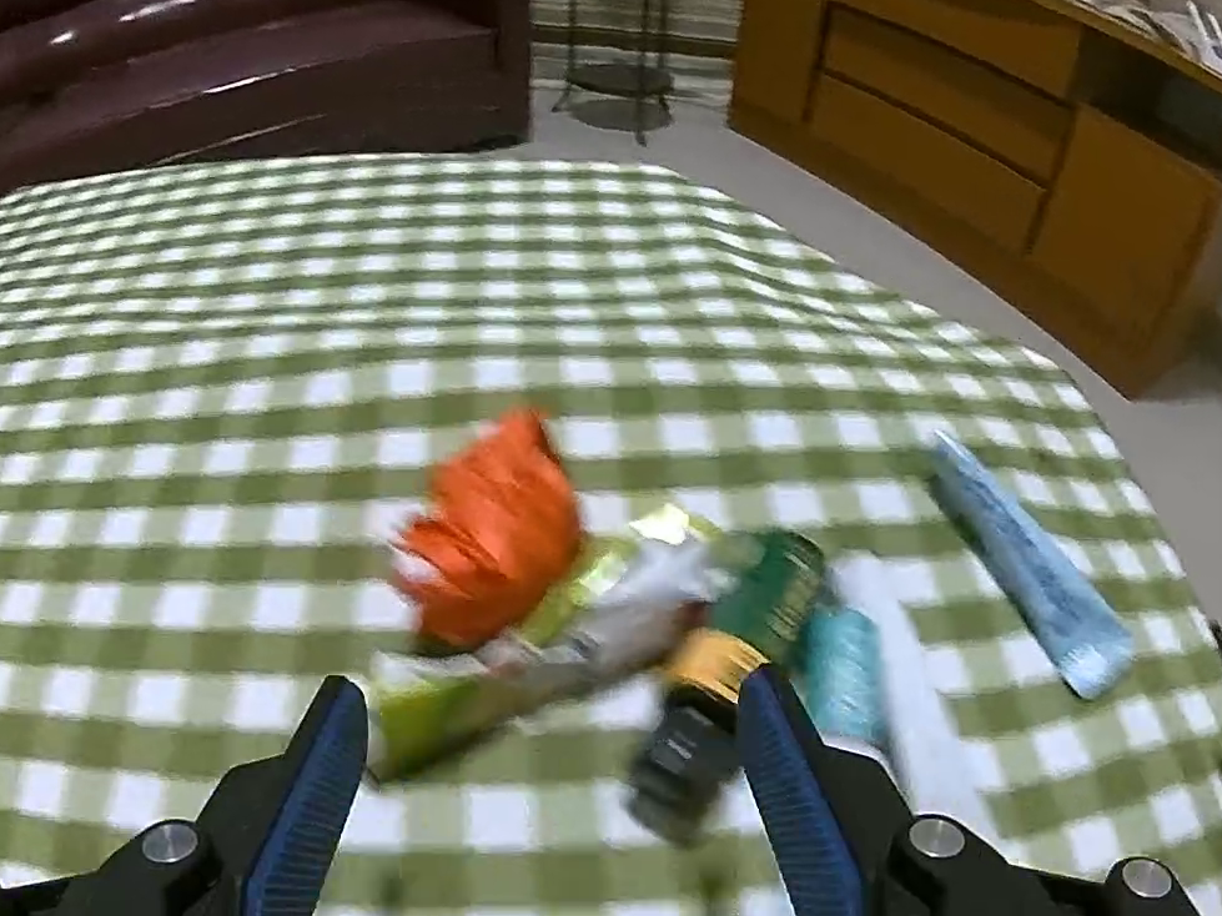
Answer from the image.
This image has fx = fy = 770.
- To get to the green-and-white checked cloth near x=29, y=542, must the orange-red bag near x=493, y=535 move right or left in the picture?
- left
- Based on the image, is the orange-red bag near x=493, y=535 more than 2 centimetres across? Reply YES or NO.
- YES
